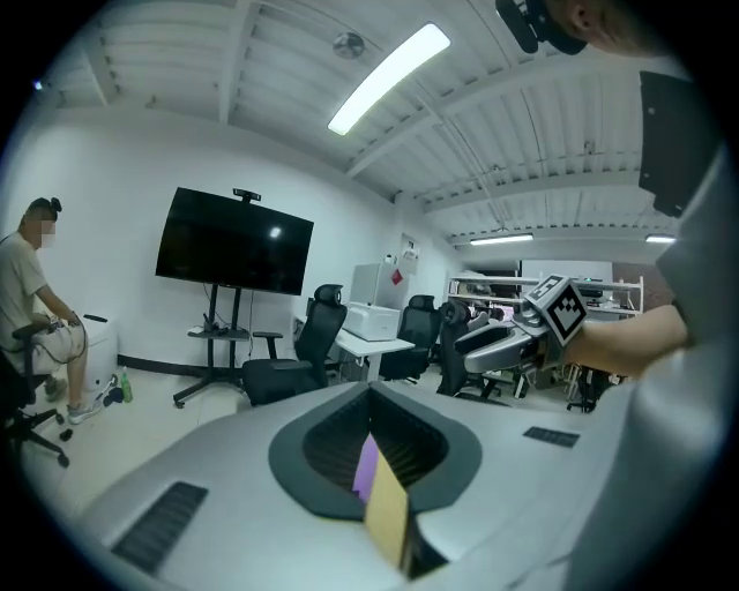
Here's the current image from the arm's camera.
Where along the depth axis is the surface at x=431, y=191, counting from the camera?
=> 396 centimeters.
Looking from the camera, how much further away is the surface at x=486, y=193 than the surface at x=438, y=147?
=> 52 centimeters.
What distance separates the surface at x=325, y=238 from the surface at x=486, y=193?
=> 356 centimeters.
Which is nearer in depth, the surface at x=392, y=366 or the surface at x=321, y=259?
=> The surface at x=392, y=366.
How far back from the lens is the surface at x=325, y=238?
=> 315 centimeters.
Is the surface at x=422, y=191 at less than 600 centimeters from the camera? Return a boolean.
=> True
